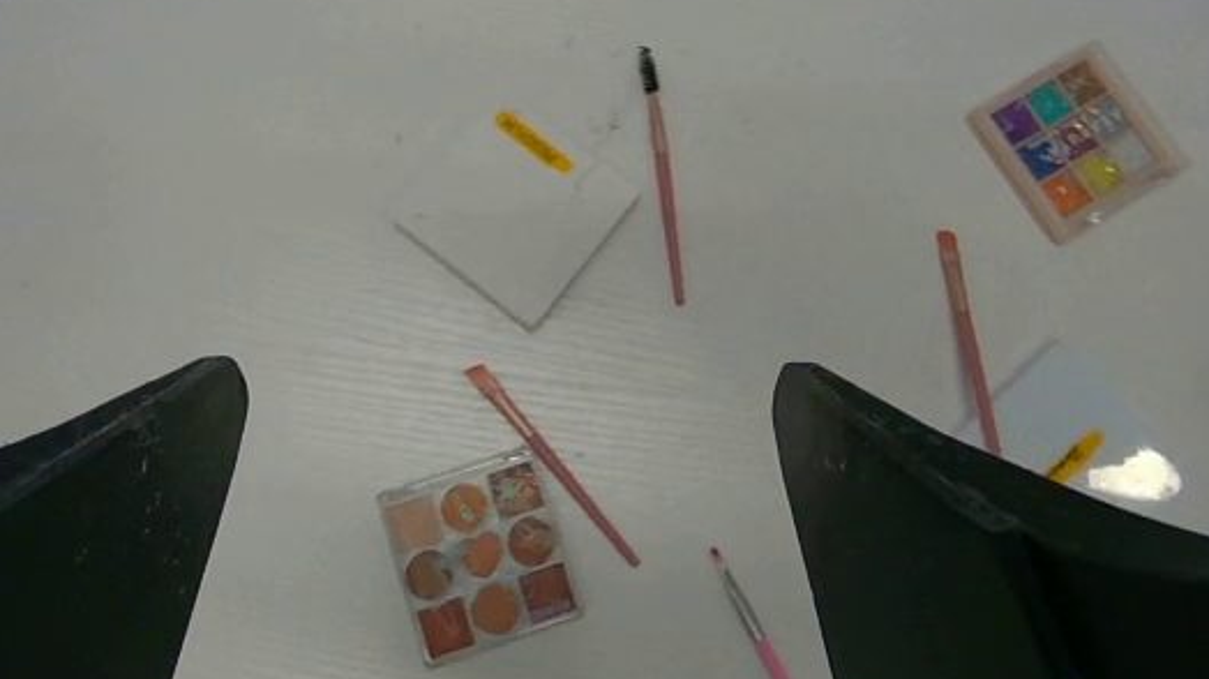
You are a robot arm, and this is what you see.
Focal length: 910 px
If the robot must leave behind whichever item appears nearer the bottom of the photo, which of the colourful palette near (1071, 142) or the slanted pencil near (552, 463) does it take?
The colourful palette.
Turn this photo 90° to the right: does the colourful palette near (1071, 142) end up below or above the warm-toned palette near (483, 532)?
Below.
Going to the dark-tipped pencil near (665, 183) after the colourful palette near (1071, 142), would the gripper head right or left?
Left.
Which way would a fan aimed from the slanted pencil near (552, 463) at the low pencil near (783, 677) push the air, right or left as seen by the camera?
Right.
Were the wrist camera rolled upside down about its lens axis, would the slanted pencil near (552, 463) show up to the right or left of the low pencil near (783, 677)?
Right.
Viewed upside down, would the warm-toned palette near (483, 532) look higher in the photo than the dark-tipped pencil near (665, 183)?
Yes.
